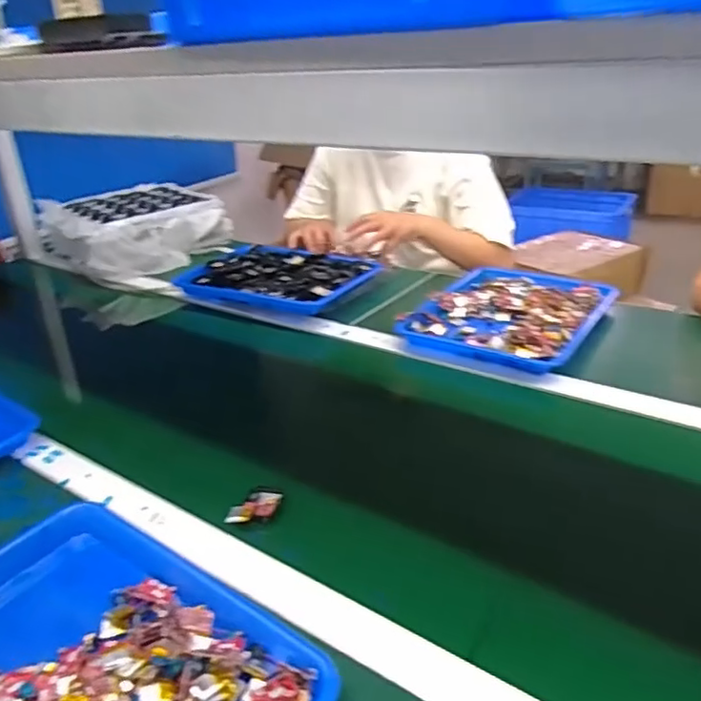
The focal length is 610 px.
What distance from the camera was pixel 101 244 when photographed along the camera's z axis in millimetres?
1143

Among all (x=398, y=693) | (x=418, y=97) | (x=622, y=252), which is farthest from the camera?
(x=622, y=252)

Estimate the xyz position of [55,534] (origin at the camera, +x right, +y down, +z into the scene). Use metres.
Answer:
(-0.272, 0.169, 0.570)

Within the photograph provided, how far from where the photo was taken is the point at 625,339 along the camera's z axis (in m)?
0.86

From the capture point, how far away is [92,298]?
1249 mm

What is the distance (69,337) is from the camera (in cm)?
146.0

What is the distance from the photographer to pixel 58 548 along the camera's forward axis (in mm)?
573

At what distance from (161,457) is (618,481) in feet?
2.45

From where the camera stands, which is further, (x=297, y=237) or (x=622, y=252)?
(x=622, y=252)

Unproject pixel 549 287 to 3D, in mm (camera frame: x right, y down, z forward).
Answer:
(318, -102, 980)

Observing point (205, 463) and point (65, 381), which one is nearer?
point (205, 463)

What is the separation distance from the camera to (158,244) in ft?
4.05

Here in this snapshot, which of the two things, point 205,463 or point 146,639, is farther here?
point 205,463

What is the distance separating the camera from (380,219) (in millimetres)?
1131

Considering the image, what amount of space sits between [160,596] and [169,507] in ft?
0.41

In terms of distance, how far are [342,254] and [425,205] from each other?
22.0 cm

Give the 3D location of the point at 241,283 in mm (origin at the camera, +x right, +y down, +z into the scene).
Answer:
(-187, -116, 1050)

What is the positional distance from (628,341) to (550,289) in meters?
0.16

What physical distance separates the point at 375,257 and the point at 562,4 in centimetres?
90.8

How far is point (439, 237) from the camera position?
46.27 inches

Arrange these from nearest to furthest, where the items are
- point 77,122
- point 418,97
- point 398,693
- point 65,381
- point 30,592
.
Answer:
point 418,97, point 398,693, point 77,122, point 30,592, point 65,381

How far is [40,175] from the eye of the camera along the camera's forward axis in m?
1.28

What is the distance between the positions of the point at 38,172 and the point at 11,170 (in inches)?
2.04
